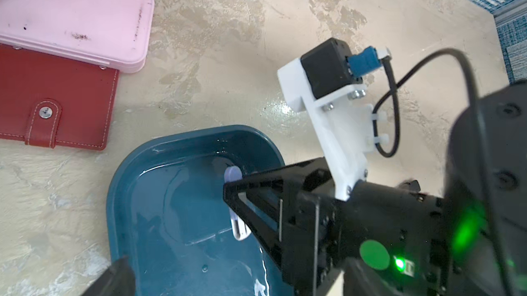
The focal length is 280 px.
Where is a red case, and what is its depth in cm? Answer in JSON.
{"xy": [29, 81], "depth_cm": 24.5}
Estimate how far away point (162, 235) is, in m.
0.270
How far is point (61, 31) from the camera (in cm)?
25.5
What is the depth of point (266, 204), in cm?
20.0
